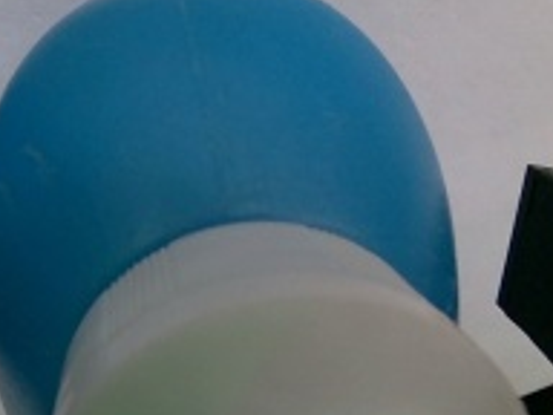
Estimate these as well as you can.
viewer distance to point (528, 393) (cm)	29.1
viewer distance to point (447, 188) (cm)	25.2
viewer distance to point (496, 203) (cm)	25.8
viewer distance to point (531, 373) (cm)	28.7
